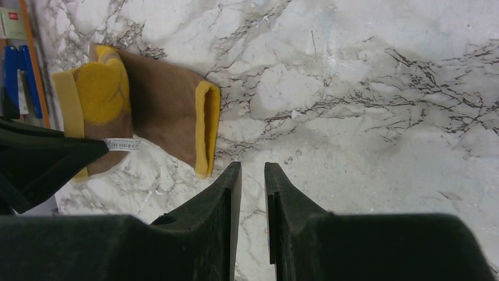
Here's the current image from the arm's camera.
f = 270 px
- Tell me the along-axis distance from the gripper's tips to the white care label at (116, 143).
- Something like 9.4 cm.
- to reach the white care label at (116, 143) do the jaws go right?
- no
